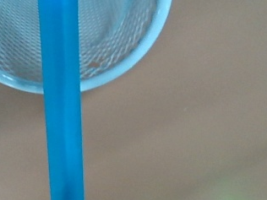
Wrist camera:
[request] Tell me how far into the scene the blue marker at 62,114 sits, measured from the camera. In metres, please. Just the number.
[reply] 0.123
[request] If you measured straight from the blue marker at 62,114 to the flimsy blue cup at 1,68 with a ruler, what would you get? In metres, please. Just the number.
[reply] 0.044
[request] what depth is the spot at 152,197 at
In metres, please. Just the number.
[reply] 0.413
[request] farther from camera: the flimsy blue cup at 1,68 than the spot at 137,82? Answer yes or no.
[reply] no
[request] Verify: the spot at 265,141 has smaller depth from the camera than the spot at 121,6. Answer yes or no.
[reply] no
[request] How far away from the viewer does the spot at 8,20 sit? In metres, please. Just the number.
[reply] 0.171
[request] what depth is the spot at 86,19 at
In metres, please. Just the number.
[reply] 0.193
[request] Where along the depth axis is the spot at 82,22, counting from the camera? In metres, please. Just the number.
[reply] 0.193
